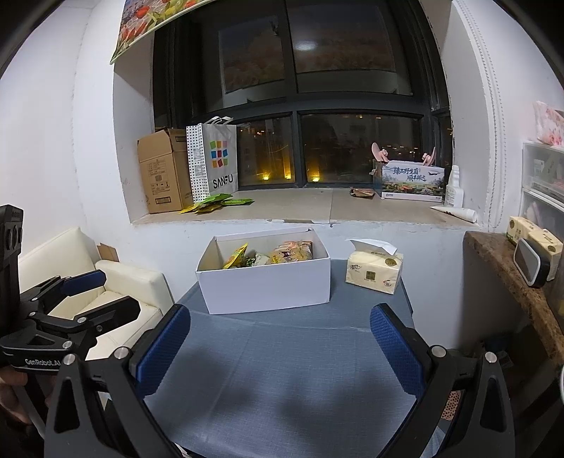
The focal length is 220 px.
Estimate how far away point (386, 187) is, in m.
0.788
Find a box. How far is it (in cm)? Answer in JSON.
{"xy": [267, 289], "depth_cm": 44.5}
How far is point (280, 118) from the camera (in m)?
1.017
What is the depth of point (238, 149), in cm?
115.3
